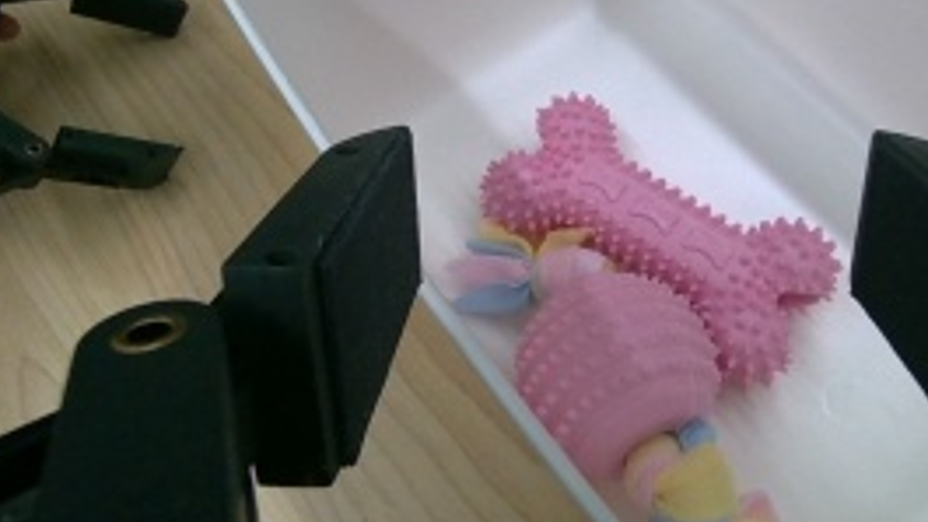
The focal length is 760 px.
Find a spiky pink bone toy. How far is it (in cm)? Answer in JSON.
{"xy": [761, 271], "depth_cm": 23.7}
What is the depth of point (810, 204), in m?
0.278
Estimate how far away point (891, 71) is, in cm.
26.8
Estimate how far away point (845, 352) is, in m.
0.252
